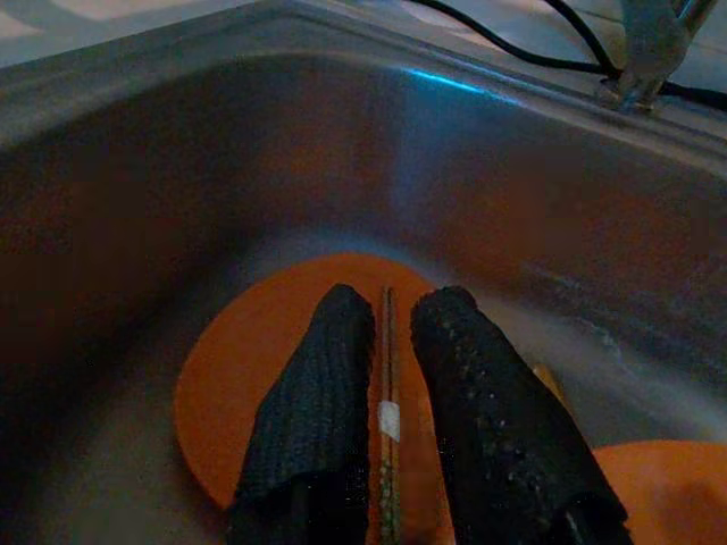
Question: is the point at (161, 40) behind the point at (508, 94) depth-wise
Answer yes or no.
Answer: no

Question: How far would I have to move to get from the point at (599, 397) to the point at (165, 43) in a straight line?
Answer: 14.6 inches

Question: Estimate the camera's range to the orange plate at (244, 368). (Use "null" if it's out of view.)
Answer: 10.7 inches

